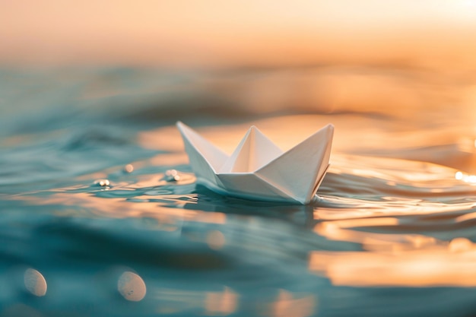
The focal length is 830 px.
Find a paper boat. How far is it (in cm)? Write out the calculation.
Location: (261, 166)
Endpoints: (189, 160), (326, 169)
Span in pixels = √((326 - 189)² + (169 - 160)²) = 137 px
Real span ≈ 12.0 cm
Distance = focal length · real span / span in pixels = 830 · 12.0 / 137 = 72.7 cm
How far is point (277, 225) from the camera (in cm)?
69.5
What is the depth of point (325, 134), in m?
0.69
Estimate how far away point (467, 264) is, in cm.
63.0
